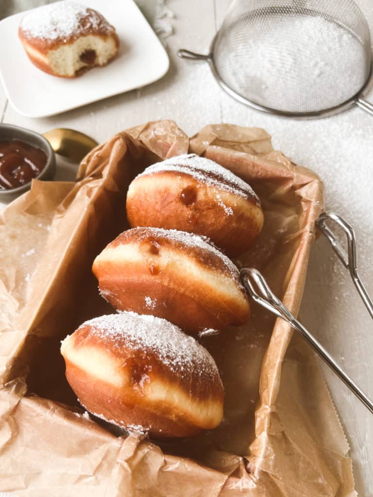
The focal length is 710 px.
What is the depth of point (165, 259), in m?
0.379
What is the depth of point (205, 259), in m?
0.386
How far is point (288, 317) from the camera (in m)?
0.389
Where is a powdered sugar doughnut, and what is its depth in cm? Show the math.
Pixel: (143, 374)
Edges: (62, 342), (222, 409)
Size in pixels = √((222 - 62)² + (409 - 342)²) = 173 px
True size ≈ 8.8 cm
Distance from the camera = focal length × true size / size in pixels = 710 × 8.8 / 173 = 36.1 cm
